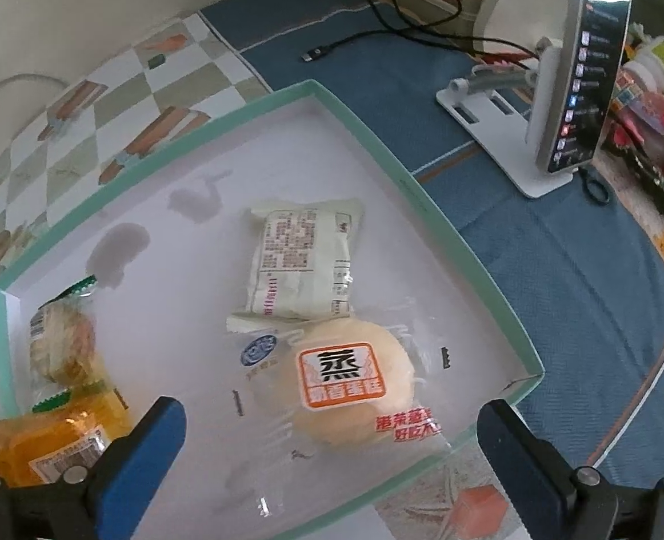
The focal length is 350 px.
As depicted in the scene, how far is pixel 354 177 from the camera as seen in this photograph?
0.22 metres

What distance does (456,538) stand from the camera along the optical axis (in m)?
0.13

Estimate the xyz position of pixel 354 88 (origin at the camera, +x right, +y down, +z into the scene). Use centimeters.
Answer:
(1.8, -14.7, 25.6)

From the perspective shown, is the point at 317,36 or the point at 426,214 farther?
the point at 317,36

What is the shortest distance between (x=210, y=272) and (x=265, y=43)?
0.25 m

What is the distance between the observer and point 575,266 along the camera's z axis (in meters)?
0.19

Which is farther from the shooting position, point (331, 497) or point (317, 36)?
point (317, 36)

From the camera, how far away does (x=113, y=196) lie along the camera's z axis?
20.5 centimetres

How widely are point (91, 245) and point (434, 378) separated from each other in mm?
243

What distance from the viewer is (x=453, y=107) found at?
0.785ft

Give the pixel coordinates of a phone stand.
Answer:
(488,120)

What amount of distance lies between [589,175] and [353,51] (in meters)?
0.23

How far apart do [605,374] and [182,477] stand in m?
0.26

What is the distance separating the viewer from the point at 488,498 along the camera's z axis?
140mm

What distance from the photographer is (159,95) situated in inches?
10.81

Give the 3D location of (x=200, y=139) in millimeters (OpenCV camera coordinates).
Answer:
(-88, -89, 214)

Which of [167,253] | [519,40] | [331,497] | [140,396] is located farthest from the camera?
[519,40]

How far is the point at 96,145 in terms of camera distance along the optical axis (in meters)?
0.26
